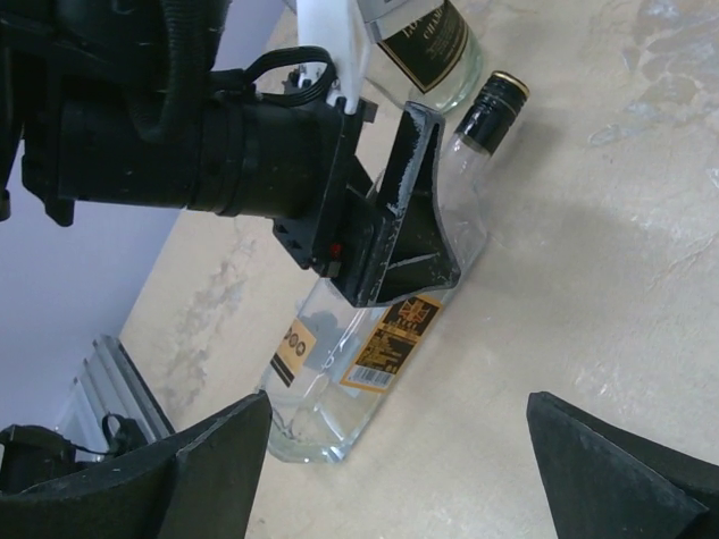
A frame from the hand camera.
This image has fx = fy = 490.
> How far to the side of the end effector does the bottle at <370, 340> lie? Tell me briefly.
Roughly 1.8 cm to the left for the bottle at <370, 340>.
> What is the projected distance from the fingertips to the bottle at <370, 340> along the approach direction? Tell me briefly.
About 12.1 cm.
